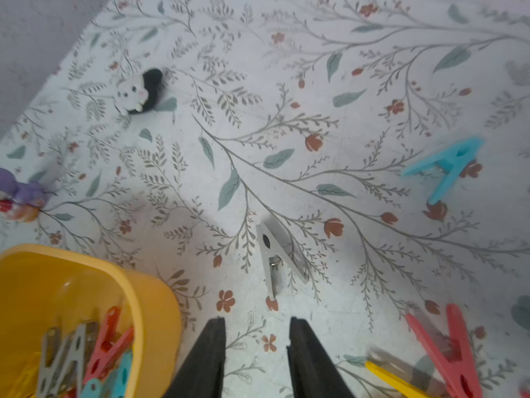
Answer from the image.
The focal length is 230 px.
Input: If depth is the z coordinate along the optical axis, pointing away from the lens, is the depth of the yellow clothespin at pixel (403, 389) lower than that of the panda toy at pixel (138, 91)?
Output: Yes
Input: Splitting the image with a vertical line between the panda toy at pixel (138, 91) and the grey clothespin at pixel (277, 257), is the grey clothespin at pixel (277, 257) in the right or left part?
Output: Right
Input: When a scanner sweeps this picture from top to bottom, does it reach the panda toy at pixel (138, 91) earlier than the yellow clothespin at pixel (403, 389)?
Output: Yes
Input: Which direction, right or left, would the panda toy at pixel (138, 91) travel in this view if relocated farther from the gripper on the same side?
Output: Left
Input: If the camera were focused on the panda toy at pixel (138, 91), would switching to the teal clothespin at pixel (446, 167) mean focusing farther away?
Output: No
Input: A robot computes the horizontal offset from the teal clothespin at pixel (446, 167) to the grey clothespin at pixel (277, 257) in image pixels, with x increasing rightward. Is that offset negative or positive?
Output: Negative
